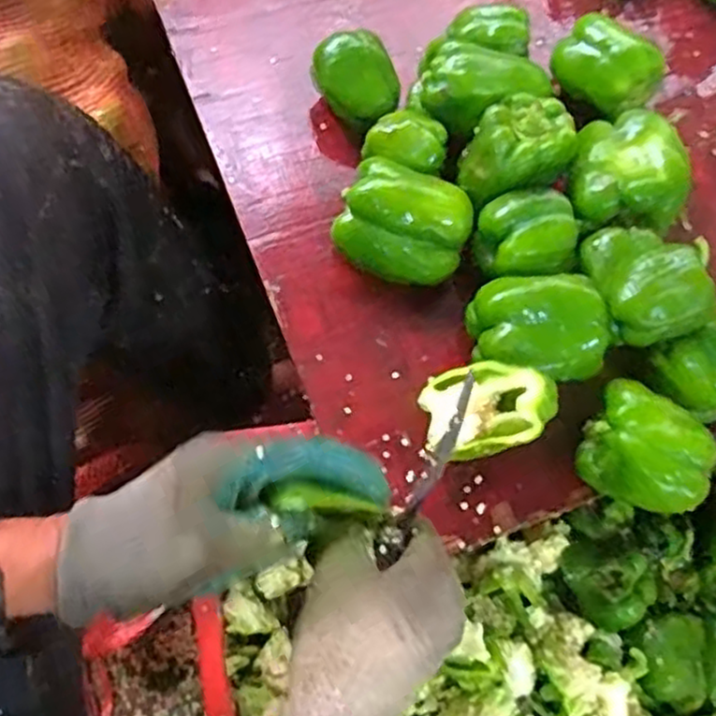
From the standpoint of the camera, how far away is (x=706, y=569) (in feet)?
2.082

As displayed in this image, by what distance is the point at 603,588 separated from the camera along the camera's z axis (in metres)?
0.587

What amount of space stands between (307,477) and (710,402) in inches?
11.34

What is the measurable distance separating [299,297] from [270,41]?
245 millimetres

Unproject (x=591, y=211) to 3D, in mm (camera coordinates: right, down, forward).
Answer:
(168, -106, 552)

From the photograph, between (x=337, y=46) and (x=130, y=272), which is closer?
(x=130, y=272)

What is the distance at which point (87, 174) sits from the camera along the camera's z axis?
45.8 centimetres

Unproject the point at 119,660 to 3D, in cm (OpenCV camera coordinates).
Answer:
(-24.8, 31.3, 75.8)

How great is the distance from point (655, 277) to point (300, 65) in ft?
1.129

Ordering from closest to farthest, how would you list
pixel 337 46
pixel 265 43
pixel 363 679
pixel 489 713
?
pixel 363 679, pixel 489 713, pixel 337 46, pixel 265 43

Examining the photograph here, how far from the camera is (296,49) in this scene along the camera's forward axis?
0.648 metres

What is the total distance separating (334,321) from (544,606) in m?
0.271

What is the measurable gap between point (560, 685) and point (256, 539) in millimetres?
284

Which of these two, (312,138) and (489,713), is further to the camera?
(312,138)

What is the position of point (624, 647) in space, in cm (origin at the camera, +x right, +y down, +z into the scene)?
(20.4, 22.2, 57.8)

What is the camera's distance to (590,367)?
19.93 inches

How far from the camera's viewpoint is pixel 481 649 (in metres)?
0.503

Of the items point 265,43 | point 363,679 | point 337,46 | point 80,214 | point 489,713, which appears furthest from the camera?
point 265,43

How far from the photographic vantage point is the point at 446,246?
542 mm

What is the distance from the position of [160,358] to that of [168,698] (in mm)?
392

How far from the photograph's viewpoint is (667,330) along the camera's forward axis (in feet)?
1.613

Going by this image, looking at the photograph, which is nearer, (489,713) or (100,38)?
(489,713)

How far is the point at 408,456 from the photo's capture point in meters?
0.523
